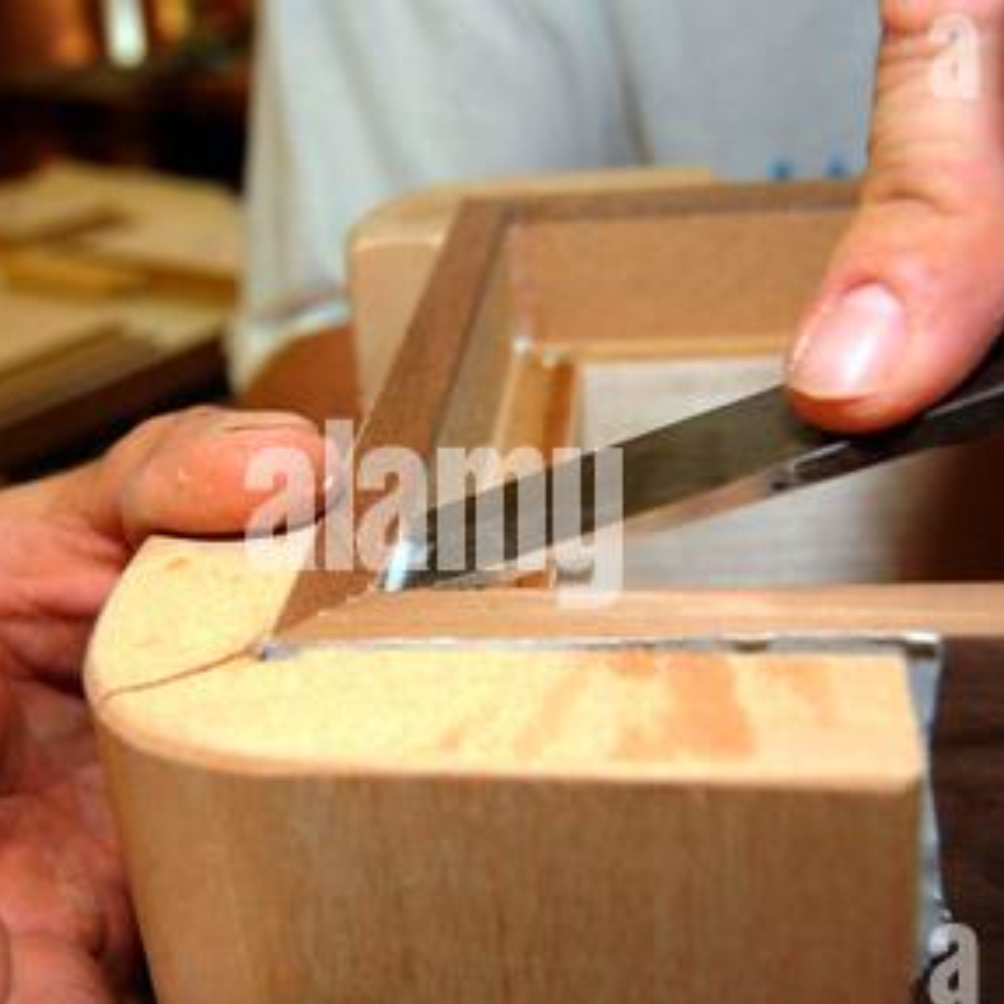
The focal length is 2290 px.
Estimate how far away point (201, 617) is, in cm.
26.5
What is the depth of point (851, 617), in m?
0.252
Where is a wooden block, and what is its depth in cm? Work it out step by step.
Location: (502, 827)
Edge pixels: (110, 771), (907, 883)
Span in pixels = √((907 − 110)² + (883 − 771)²) = 805 px
Actual span ≈ 8.5 cm
Distance = focal length × actual span / span in pixels = 2290 × 8.5 / 805 = 24.2 cm
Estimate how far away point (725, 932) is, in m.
0.239
